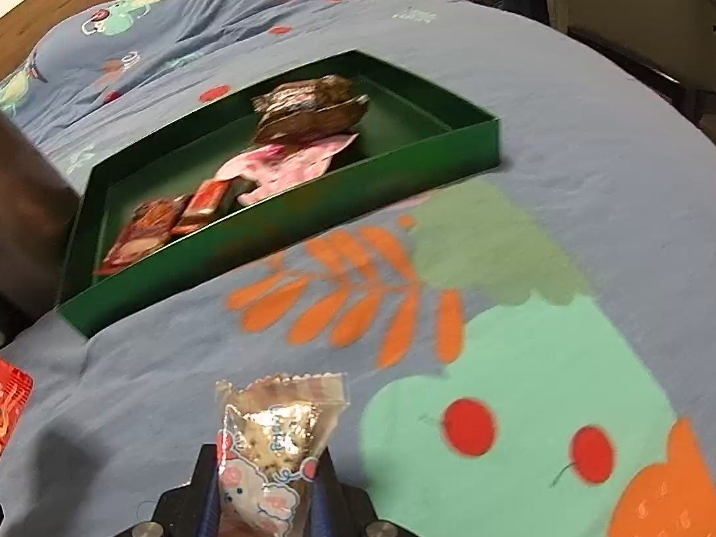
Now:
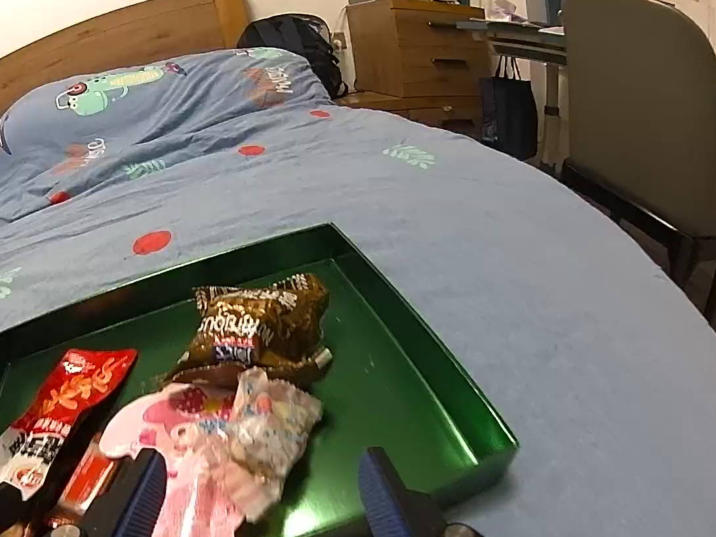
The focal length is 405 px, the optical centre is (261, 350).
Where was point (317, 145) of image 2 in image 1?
[336, 18]
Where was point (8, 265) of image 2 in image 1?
[83, 144]
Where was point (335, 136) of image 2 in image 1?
[351, 11]
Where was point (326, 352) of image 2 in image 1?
[364, 95]
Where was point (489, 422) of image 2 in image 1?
[481, 117]
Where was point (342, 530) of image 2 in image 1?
[393, 163]
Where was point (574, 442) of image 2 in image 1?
[554, 143]
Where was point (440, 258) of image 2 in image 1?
[443, 64]
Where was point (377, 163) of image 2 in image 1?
[389, 22]
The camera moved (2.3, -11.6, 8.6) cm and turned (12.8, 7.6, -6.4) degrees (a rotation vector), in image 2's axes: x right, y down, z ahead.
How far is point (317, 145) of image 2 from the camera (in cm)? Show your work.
In image 1: (336, 18)
Lens distortion: too large to triangulate
Estimated depth ≈ 55.4 cm
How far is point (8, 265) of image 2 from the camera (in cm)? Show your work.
In image 1: (83, 144)
Lens distortion: too large to triangulate
Estimated depth ≈ 44.7 cm
